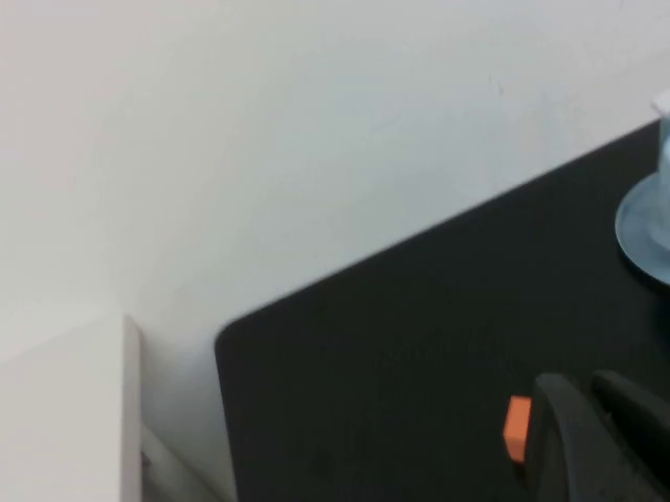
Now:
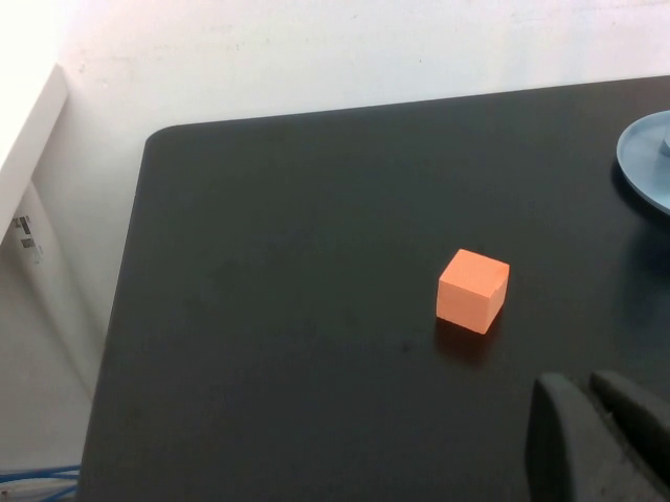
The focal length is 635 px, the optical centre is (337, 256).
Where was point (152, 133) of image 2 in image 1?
[216, 333]
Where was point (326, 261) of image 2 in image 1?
[406, 429]
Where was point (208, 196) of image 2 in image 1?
[286, 389]
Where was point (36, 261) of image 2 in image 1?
[157, 473]
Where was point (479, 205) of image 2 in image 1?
[517, 327]
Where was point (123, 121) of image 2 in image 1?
[190, 334]
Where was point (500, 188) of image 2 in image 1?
[529, 303]
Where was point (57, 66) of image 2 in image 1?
[125, 317]
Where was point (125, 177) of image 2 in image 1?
[204, 374]
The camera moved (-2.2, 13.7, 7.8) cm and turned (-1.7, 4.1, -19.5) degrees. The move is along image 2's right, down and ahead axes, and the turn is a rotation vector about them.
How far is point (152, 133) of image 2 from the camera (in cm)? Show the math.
Match in image 1: (216, 333)
Lens distortion: small
Without the rotation = (216, 333) rotated by (1.7, -4.1, 19.5) degrees = (153, 262)
Shift in y = 262 - 133 = 129 px
Pixels from centre = 262 - 256 = 6 px
Depth = (focal length · move down - pixels from centre · move ahead) / shift = (635 · 13.7 - 6 · 7.8) / 129 = (8699.5 - 46.8) / 129 = 8652.7 / 129 = 67.1 cm
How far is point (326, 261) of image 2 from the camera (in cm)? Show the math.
Match in image 1: (406, 429)
Lens distortion: small
Without the rotation = (406, 429) rotated by (1.7, -4.1, 19.5) degrees = (303, 414)
Shift in y = 414 - 261 = 153 px
Pixels from centre = 414 - 256 = 158 px
Depth = (focal length · move down - pixels from centre · move ahead) / shift = (635 · 13.7 - 158 · 7.8) / 153 = (8699.5 - 1232.4) / 153 = 7467.1 / 153 = 48.8 cm
